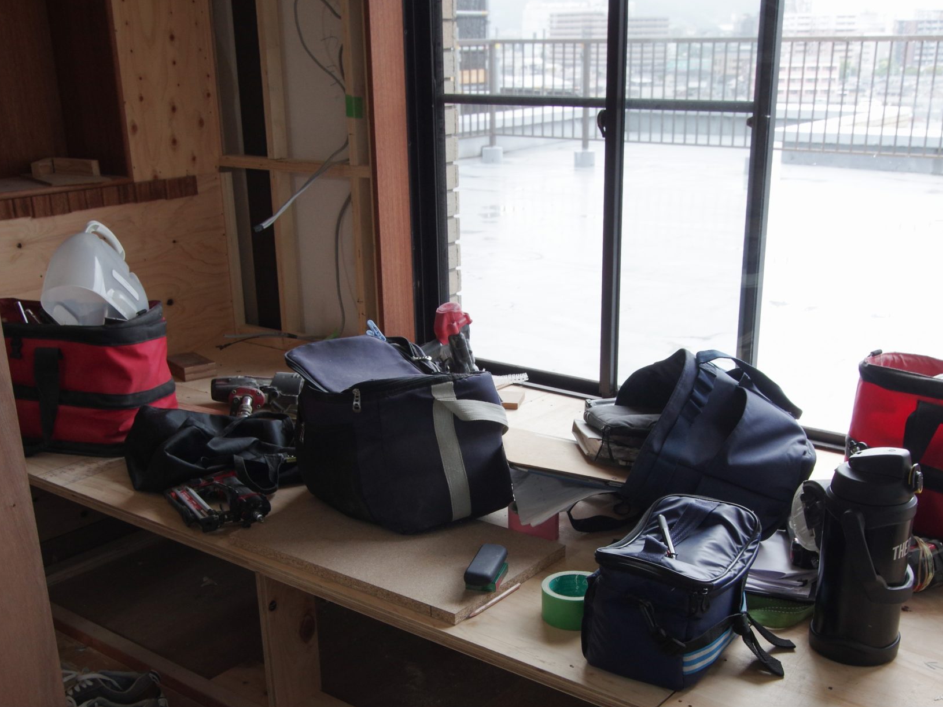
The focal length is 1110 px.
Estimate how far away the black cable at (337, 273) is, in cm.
297.3
